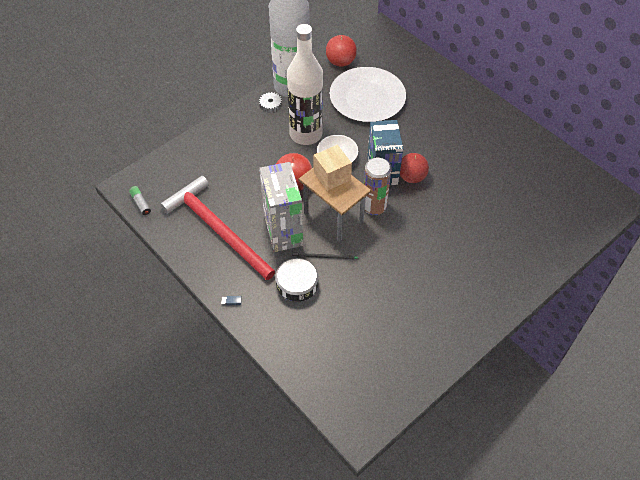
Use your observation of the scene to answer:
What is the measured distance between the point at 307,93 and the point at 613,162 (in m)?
0.684

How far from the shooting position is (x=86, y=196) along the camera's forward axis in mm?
2736

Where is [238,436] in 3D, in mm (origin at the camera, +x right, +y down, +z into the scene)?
(-242, 583, 2235)

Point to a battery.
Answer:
[139,200]

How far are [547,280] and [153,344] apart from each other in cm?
135.2

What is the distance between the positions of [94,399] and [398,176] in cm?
125.4

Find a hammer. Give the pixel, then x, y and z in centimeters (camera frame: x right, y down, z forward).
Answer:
(216,224), at (-21.5, -3.2, 156.2)

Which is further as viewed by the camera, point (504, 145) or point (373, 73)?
point (373, 73)

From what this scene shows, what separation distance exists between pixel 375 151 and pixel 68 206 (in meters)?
1.541

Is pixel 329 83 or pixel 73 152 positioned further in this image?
pixel 73 152

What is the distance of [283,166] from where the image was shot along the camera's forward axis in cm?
147.7

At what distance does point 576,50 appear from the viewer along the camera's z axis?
5.083 ft

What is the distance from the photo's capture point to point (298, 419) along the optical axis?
226.5 centimetres

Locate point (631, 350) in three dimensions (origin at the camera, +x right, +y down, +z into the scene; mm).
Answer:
(991, 351, 2396)

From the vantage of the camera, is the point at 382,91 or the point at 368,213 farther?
the point at 382,91

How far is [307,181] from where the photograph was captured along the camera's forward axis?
4.968ft

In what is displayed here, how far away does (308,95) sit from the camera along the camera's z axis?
1.589 metres

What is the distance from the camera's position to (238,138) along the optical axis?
172.8 centimetres

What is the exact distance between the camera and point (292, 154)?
1608mm
